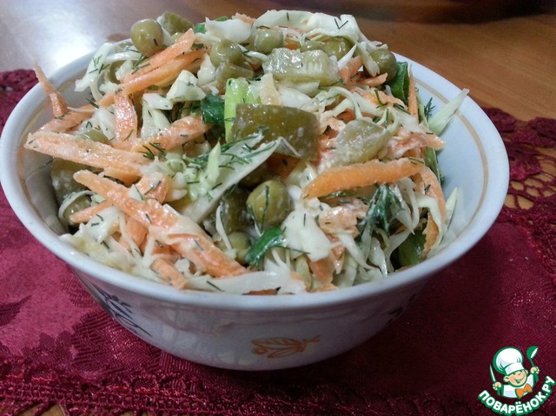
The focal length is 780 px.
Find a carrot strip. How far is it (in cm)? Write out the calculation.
Pixel: (166, 226)
Endpoints: (77, 172), (242, 273)
Apparent size = sqrt((242 - 77)^2 + (273 - 172)^2) = 193 px
True size: about 4.9 cm
Distance from the camera = focal length * true size / apparent size = 780 * 4.9 / 193 = 19.8 cm
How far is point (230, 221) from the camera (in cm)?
20.6
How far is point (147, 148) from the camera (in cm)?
21.6
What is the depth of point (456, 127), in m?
0.247
